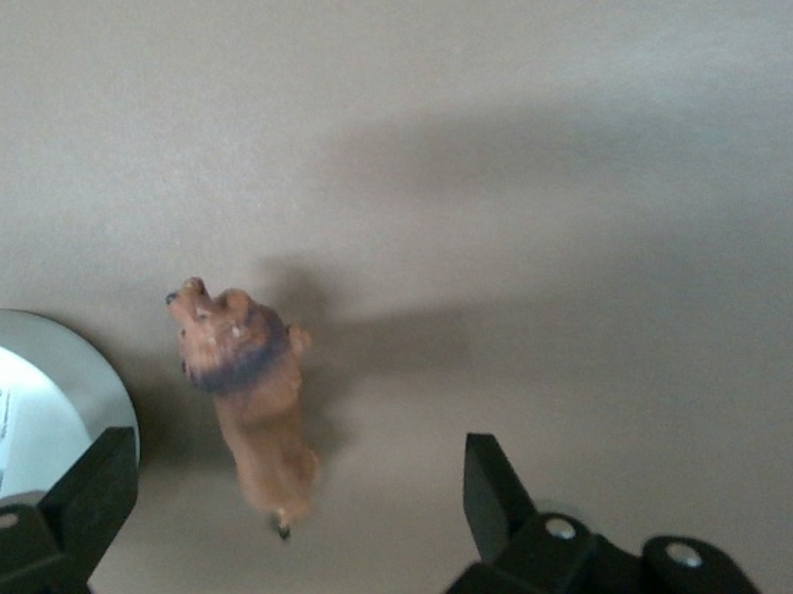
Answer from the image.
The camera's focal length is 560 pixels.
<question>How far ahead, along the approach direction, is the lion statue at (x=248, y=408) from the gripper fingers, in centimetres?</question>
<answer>1.8</answer>
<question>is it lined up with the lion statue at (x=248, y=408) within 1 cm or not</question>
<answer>No</answer>
